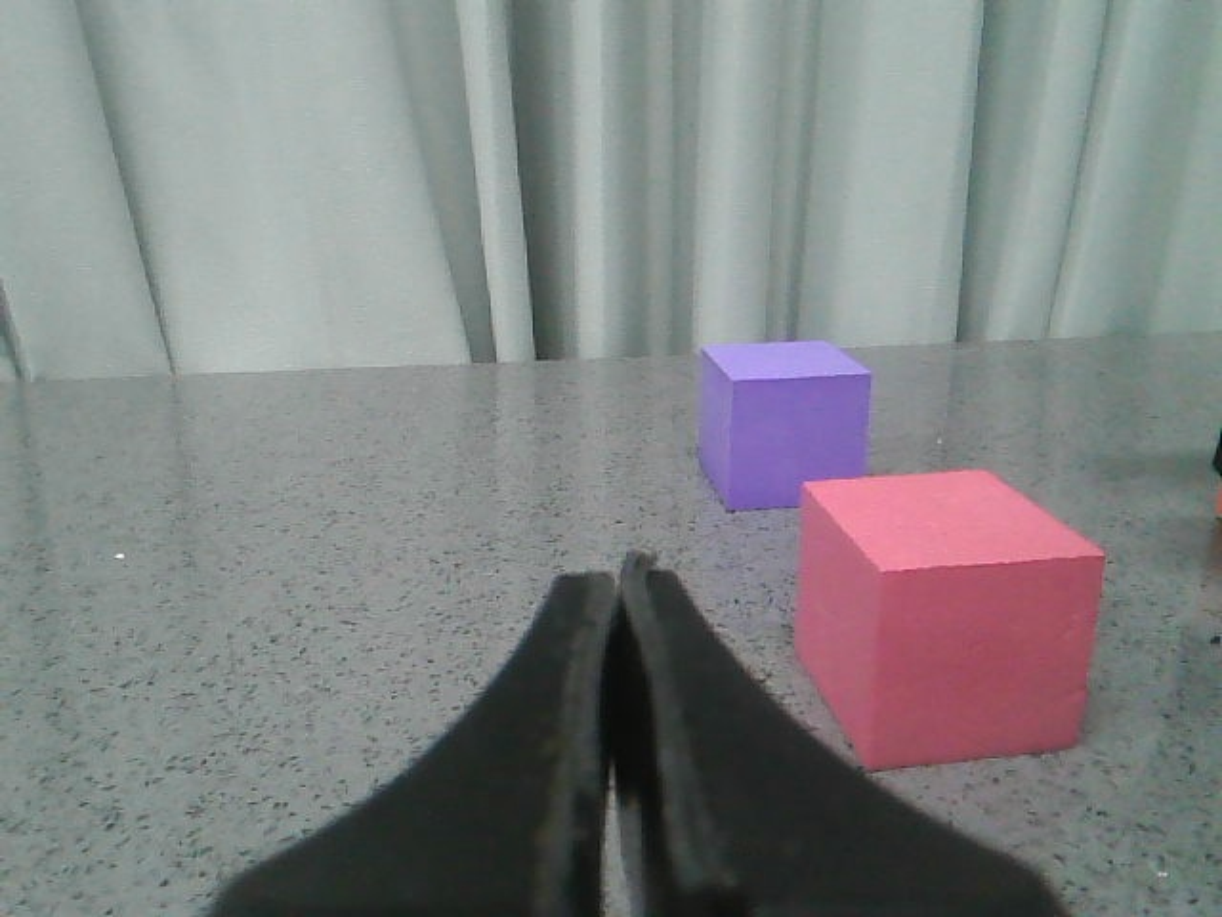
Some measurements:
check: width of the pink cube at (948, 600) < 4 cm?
No
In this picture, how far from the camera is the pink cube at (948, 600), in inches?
9.3
